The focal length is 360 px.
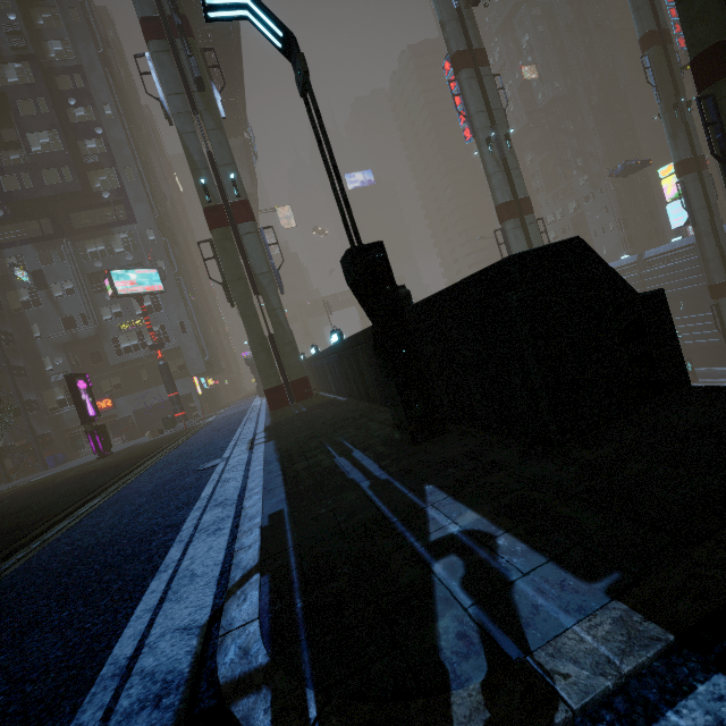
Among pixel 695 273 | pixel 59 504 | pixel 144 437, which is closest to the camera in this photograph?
pixel 59 504

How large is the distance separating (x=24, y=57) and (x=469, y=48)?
37.0 m

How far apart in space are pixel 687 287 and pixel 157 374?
5604 cm

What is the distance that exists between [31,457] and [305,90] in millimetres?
39597

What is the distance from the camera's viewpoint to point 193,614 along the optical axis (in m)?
2.89

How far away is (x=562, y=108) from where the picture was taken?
59.9m

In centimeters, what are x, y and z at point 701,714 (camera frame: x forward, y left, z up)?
(129, -121, -125)

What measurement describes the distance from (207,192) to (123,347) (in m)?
22.9

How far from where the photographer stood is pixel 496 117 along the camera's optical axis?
21.4 m

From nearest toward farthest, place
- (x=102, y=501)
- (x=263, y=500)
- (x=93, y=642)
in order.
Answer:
(x=93, y=642)
(x=263, y=500)
(x=102, y=501)

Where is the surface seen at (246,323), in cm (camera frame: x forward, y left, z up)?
(1734, 556, 187)

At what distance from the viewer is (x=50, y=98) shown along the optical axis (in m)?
31.2

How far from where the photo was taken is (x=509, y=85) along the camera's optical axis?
64188 mm

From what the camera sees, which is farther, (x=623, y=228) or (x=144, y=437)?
(x=623, y=228)

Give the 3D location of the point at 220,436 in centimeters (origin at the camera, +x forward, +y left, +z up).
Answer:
(1423, 558, -287)

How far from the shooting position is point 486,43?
69062 millimetres

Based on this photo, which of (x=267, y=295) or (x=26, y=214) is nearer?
(x=267, y=295)

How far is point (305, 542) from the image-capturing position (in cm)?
343

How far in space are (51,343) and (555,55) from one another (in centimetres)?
7922

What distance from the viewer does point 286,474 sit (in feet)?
19.4

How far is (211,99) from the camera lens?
1730 centimetres

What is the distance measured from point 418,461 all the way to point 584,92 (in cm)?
7657

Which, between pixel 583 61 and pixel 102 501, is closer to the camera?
pixel 102 501
